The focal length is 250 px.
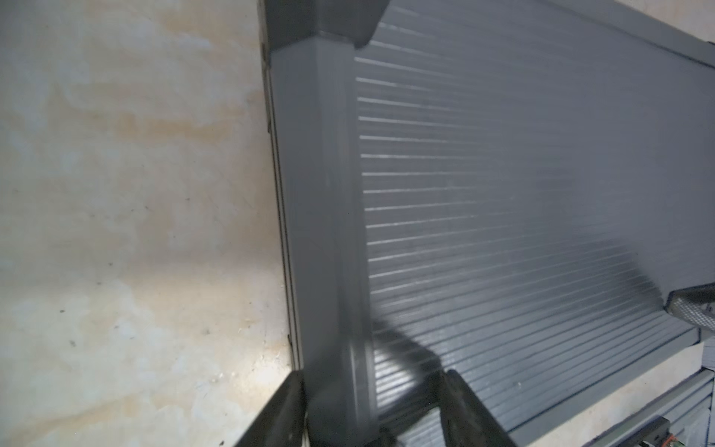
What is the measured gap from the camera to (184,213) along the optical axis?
13.4 cm

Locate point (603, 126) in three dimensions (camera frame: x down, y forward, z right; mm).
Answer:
(-47, 122, 118)

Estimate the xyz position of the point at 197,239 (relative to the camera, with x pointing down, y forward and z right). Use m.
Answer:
(0.006, 0.137, -0.090)

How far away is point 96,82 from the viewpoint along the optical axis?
0.116 m

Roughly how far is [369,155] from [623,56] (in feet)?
0.497

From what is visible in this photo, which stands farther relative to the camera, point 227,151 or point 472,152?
point 227,151

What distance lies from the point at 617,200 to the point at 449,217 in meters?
0.111

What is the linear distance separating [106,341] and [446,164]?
0.179 metres

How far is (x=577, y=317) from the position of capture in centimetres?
12.2

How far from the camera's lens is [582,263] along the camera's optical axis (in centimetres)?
12.1

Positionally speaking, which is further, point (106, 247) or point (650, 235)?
point (650, 235)

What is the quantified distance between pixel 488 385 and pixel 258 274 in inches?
5.01

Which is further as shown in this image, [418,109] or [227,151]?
[227,151]

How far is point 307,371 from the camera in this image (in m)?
0.076

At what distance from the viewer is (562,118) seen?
0.361 feet

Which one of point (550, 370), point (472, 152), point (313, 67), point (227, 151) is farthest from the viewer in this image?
point (227, 151)

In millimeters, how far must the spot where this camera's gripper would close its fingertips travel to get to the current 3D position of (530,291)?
78

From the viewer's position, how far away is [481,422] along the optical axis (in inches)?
2.59

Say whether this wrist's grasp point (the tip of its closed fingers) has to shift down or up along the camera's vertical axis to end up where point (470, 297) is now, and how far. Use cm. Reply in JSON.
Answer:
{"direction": "up", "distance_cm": 2.6}

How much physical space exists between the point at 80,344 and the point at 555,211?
0.232 m

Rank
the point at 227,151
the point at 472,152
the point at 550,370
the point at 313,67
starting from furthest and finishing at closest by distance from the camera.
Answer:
the point at 227,151
the point at 550,370
the point at 472,152
the point at 313,67

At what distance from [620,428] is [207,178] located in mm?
575

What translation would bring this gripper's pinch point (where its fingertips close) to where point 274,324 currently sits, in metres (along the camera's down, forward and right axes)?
(0.006, 0.061, -0.054)

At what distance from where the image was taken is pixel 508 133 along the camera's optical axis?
0.323 ft

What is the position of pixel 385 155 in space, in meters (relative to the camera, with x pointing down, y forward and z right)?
(-0.021, 0.078, 0.008)

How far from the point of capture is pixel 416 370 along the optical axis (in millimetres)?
84

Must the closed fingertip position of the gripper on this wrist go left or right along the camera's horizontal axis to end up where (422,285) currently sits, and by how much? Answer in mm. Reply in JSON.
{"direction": "right", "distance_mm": 21}
